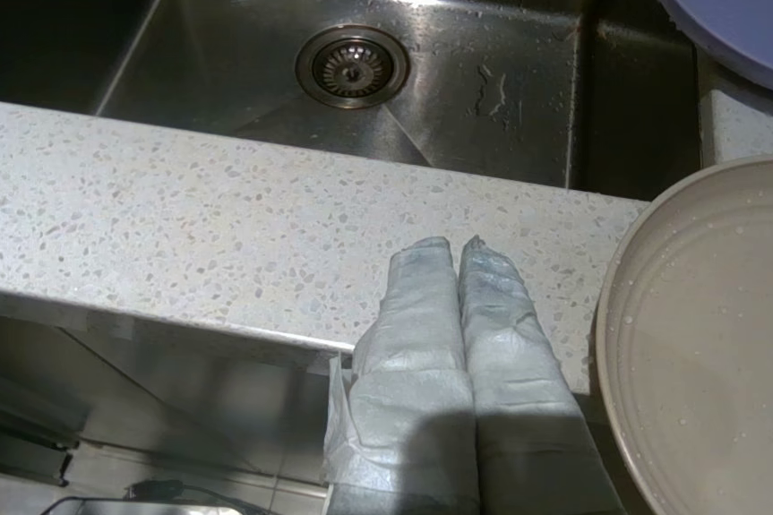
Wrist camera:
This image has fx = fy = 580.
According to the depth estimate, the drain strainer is 61.3 cm from the camera.
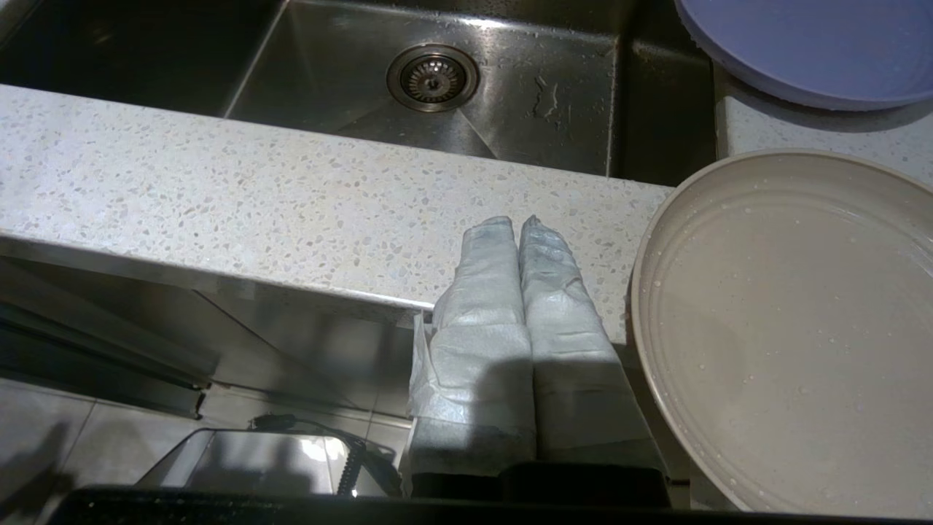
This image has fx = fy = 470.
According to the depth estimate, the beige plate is 25.8 cm from the camera.
